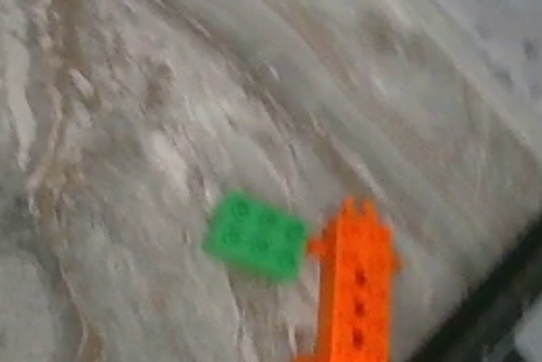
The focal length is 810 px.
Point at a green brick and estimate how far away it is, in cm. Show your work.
Position in the image: (260, 238)
Opposite edges: (213, 218), (303, 257)
Span in pixels = √((303 − 213)² + (257 − 218)²) = 98 px
Real span ≈ 5.0 cm
Depth = focal length × real span ÷ span in pixels = 810 × 5.0 ÷ 98 = 41.3 cm
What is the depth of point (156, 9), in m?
0.457
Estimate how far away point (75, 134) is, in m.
0.421
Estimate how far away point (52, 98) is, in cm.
42.2
